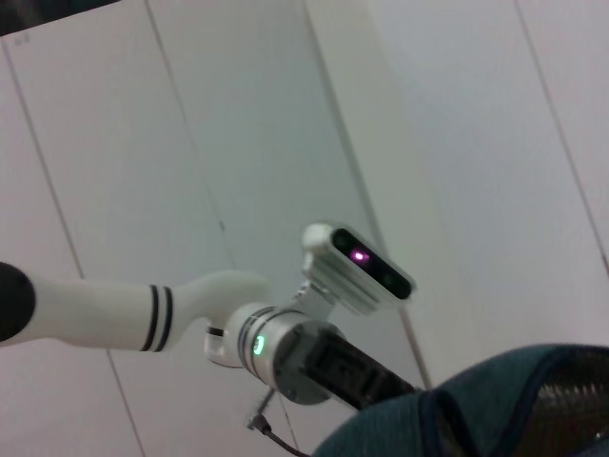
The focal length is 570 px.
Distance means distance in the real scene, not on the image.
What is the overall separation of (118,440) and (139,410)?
0.086 meters

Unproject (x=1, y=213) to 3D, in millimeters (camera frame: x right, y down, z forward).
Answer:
(-730, -40, 1373)

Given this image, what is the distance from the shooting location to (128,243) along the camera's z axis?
55.56 inches

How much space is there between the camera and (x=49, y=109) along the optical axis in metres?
1.366

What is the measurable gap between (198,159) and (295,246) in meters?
0.320

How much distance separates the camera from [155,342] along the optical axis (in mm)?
461

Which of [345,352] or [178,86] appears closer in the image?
[345,352]

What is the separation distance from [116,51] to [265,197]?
19.08 inches

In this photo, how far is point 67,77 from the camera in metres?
1.363

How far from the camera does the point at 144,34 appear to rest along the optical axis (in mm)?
1362

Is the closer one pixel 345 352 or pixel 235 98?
pixel 345 352

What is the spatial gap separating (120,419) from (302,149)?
798 mm

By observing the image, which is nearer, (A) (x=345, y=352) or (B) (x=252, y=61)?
(A) (x=345, y=352)

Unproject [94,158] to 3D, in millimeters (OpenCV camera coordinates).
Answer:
(-518, -172, 1390)

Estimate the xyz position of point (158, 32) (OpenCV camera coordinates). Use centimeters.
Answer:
(-36.0, -46.7, 137.2)

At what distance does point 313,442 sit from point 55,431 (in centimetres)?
63.0

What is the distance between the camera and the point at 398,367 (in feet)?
4.805

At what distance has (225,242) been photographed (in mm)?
1435

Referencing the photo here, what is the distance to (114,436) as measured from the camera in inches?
55.96

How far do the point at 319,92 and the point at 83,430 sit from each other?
99.9 centimetres

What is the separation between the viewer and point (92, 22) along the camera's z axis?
4.426 ft
